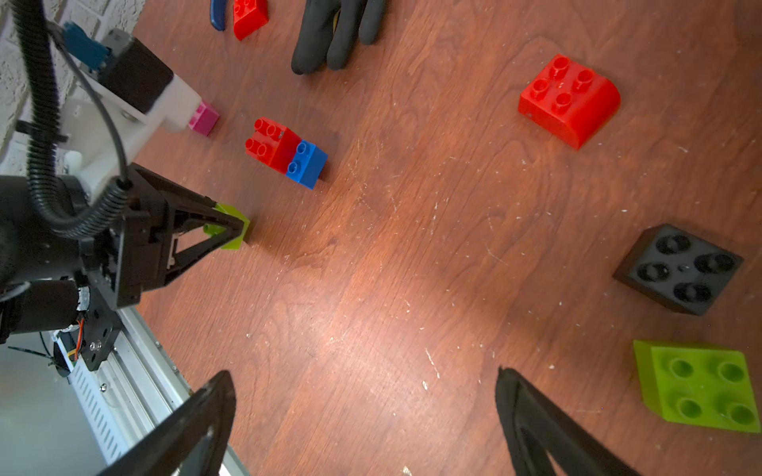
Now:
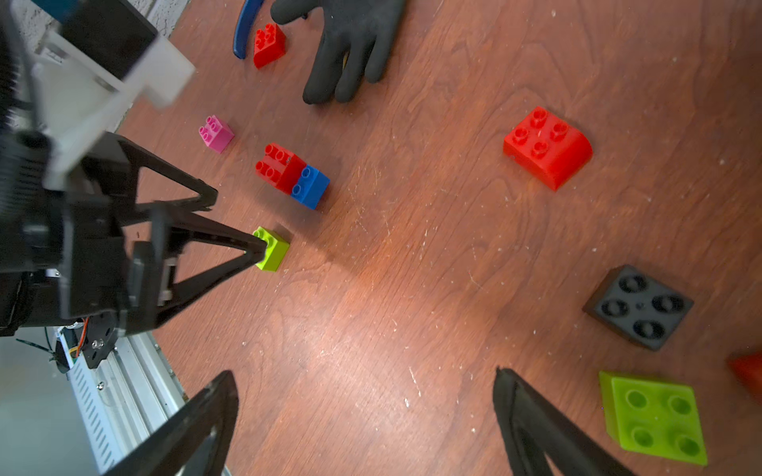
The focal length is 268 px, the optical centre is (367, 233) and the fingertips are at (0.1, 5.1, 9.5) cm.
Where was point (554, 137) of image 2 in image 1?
[578, 87]
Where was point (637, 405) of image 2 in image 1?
[682, 375]
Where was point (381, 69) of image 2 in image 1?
[376, 29]
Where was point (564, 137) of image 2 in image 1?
[590, 86]
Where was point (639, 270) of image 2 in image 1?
[679, 229]
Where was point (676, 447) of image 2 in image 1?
[727, 416]
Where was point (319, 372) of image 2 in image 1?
[330, 360]
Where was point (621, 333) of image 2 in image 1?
[659, 298]
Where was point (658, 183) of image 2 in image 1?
[695, 131]
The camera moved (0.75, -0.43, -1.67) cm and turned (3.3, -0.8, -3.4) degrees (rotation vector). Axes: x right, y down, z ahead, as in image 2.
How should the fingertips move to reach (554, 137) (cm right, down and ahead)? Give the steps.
In image 1: (578, 87)
Lens distortion: small
Corrected for the turn = (578, 87) rotated by (-3.3, 0.8, 3.4) degrees = (586, 117)
Shift in x = 586 - 554 = 32 px
Pixels from centre = 586 - 367 = 219 px
Depth = (focal length * move right - pixels from centre * move ahead) / shift = (268 * 0.75 - 219 * (-1.67)) / 32 = (201 - (-365.73)) / 32 = 566.73 / 32 = 17.7 cm
Right of the camera ~ 12.4 cm
Down from the camera ~ -6.0 cm
From the fingertips = (right, down, depth) - fingertips = (12.4, -6.0, 17.7) - (0.1, 5.1, 9.5) = (12.3, -11.1, 8.2) cm
If I closed now, would that point be between the fingertips? no
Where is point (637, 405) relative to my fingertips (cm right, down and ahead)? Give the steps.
In image 1: (682, 375)
Lens distortion: small
Corrected for the turn = (682, 375) rotated by (-3.3, 0.8, 3.4) degrees = (693, 418)
Shift in x = 693 - 637 = 56 px
Pixels from centre = 693 - 367 = 326 px
Depth = (focal length * move right - pixels from centre * move ahead) / shift = (268 * 0.75 - 326 * (-1.67)) / 56 = (201 - (-544.42)) / 56 = 745.42 / 56 = 13.3 cm
Right of the camera ~ 13.5 cm
Down from the camera ~ 8.0 cm
From the fingertips = (right, down, depth) - fingertips = (13.5, 8.0, 13.3) - (0.1, 5.1, 9.5) = (13.4, 2.9, 3.8) cm
If I closed now, would that point be between the fingertips? no
